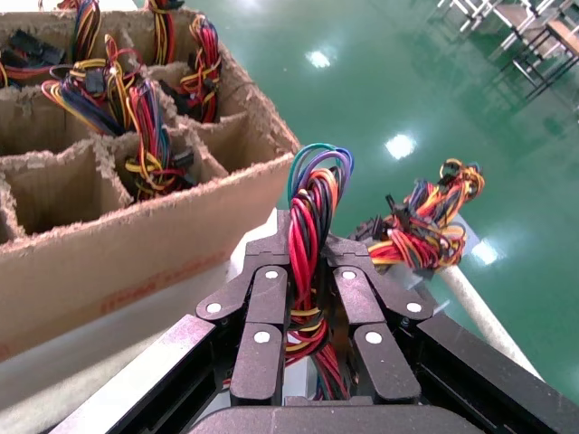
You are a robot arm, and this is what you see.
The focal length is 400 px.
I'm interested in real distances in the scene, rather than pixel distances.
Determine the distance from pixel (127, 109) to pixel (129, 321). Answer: 0.291m
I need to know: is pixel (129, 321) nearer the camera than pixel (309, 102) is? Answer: Yep
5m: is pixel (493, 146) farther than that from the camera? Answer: Nope
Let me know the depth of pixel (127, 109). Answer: 0.400m
